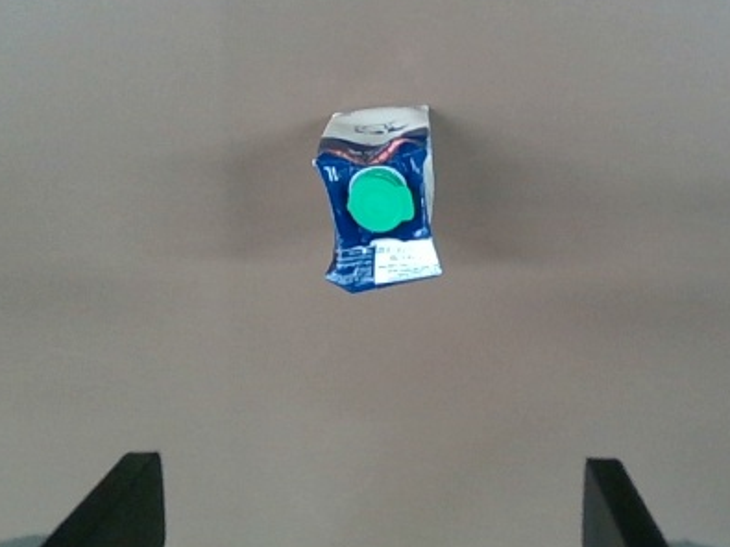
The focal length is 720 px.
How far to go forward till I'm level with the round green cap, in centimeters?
22.4 cm

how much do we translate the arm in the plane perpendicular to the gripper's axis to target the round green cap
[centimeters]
Left: 1.3 cm; up: 4.0 cm

